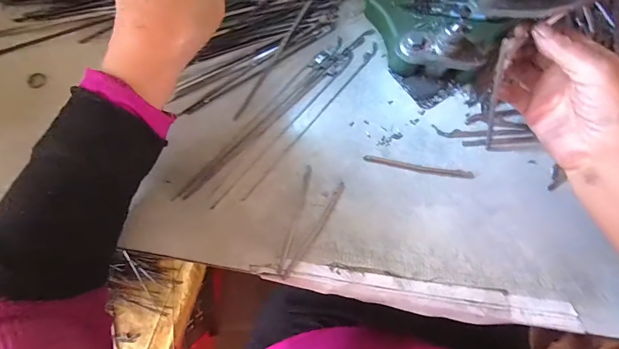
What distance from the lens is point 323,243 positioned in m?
0.283

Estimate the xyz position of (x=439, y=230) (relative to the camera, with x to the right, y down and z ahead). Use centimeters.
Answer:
(11.3, 4.9, 28.5)

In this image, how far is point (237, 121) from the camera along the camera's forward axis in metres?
0.318

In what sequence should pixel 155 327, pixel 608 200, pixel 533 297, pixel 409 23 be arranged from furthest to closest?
pixel 155 327 → pixel 409 23 → pixel 533 297 → pixel 608 200

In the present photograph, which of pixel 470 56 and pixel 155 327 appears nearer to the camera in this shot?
pixel 470 56

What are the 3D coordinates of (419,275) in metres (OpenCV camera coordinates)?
(0.093, 0.085, 0.275)

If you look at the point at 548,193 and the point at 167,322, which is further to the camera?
the point at 167,322

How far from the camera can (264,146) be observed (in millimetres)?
311

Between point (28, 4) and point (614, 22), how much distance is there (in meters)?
0.621

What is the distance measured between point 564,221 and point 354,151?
0.193m

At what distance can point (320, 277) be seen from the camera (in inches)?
10.67

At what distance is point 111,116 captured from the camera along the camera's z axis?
251 millimetres

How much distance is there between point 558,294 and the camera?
27.0 centimetres

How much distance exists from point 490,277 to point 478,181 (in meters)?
0.084

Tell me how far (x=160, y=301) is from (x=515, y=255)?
1.475 feet

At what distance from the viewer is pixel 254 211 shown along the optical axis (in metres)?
0.294

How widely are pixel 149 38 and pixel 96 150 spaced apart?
9.3cm

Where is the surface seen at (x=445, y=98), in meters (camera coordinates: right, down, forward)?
(0.133, -0.074, 0.319)

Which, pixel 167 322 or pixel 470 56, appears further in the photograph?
pixel 167 322

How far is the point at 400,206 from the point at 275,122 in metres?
0.142

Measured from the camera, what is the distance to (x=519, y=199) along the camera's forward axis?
295 mm

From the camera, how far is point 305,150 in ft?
1.006

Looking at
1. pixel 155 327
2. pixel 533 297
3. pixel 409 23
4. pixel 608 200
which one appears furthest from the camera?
pixel 155 327
